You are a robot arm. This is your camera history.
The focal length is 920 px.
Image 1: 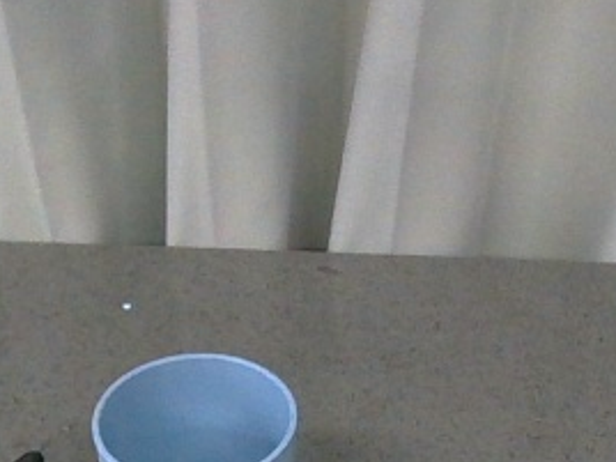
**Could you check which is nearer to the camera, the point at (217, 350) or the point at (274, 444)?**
the point at (274, 444)

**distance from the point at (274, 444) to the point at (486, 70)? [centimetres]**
32.5 centimetres

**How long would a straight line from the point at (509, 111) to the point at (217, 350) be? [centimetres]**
25.9 centimetres

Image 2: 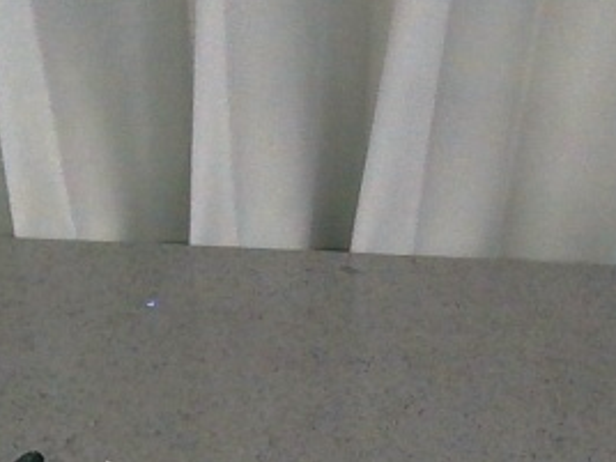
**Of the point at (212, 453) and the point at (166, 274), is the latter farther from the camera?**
yes

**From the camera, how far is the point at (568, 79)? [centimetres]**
62.1 centimetres

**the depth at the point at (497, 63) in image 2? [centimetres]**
60.4 centimetres

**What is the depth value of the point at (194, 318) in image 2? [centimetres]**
60.2 centimetres

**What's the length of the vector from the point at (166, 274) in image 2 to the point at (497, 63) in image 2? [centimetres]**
26.9 centimetres

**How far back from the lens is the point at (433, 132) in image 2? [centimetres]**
62.9 centimetres

